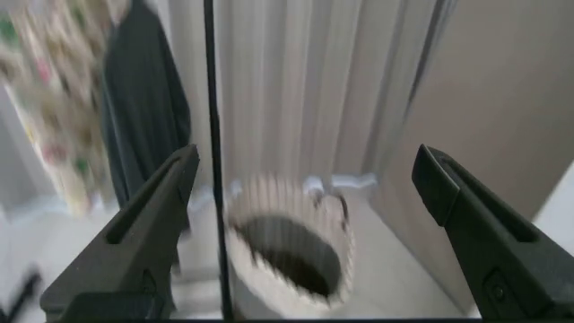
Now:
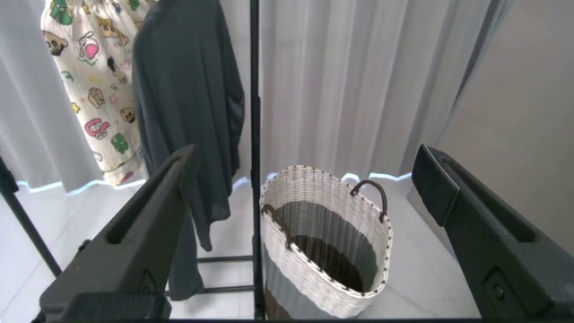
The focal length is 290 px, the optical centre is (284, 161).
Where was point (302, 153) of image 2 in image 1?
[264, 162]
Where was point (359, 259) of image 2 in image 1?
[325, 269]
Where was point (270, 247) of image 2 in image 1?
[237, 264]
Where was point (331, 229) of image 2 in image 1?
[296, 241]
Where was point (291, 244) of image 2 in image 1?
[258, 260]
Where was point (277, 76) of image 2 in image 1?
[237, 91]
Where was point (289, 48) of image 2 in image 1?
[248, 64]
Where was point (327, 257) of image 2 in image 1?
[293, 270]
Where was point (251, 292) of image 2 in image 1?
[219, 312]
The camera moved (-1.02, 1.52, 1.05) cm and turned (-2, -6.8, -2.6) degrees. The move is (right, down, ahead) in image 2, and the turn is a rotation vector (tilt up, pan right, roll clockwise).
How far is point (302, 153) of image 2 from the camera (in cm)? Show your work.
Same point in image 1: (264, 162)
Lens distortion: small
Without the rotation = (264, 162) rotated by (2, 6.8, 2.6) degrees = (299, 152)
Shift in x = 299 − 302 = -3 px, too small to triangulate
Estimated depth ≈ 161.8 cm
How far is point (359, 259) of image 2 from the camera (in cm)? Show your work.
Same point in image 1: (325, 269)
Lens distortion: small
Without the rotation = (325, 269) rotated by (2, 6.8, 2.6) degrees = (355, 262)
Shift in x = 355 − 359 = -4 px, too small to triangulate
Estimated depth ≈ 100.1 cm
